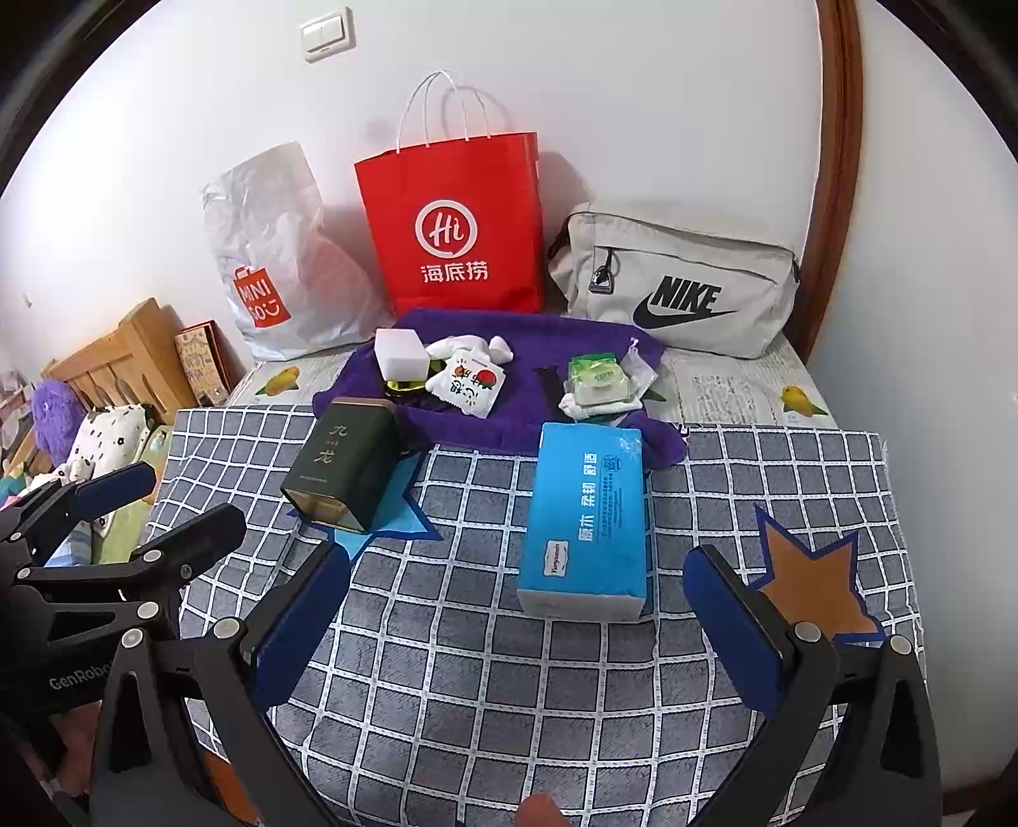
Q: Looking at the blue tissue pack, how wide is it?
A: 8.5 centimeters.
Q: Which sits further from the lens, the blue tissue pack or the purple towel?
A: The purple towel.
